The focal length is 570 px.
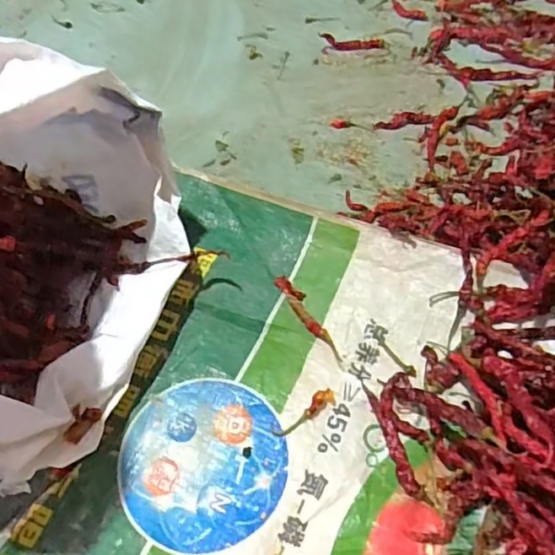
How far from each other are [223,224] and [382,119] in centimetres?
27.9

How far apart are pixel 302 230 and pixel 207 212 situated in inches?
4.17

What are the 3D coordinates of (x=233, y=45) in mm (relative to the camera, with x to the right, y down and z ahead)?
(-65, -342, 834)

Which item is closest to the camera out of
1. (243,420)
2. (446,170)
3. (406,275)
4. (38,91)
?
(38,91)

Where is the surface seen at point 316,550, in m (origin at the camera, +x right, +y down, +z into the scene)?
(0.031, 0.212, 0.440)

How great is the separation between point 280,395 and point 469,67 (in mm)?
538

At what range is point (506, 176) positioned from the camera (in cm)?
66.4

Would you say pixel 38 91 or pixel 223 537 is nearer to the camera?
pixel 38 91

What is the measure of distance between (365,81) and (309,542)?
600 millimetres

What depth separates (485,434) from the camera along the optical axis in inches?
17.29

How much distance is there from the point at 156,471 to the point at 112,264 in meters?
0.196

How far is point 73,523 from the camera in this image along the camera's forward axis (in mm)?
459

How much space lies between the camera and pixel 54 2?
891 millimetres

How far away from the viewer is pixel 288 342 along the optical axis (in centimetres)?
54.6

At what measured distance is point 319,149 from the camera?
71.5 cm

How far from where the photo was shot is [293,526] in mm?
455

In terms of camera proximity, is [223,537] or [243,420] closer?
[223,537]

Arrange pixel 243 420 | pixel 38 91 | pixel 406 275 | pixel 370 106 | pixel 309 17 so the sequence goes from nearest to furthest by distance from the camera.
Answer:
pixel 38 91
pixel 243 420
pixel 406 275
pixel 370 106
pixel 309 17

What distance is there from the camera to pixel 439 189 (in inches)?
26.20

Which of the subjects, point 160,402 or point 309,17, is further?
point 309,17

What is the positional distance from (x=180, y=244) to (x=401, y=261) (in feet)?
0.724

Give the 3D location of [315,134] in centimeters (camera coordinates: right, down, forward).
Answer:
(5.0, -18.5, 73.1)

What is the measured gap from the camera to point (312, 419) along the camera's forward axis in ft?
1.637
